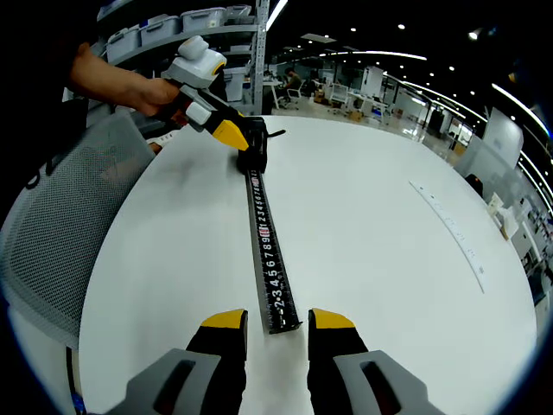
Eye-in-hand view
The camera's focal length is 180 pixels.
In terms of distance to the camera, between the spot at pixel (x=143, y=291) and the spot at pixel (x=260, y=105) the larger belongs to the spot at pixel (x=260, y=105).
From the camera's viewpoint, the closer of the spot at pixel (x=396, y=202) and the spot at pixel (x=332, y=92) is the spot at pixel (x=396, y=202).
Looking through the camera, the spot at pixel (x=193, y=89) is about 186 mm away.
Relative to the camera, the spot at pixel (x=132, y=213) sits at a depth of 210 mm.
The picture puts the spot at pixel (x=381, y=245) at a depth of 206 mm.
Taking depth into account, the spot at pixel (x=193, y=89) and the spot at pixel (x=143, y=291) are 261 mm apart.
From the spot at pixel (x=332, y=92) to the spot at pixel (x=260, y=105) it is 4260 mm.
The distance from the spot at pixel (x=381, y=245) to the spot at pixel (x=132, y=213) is 354 mm.
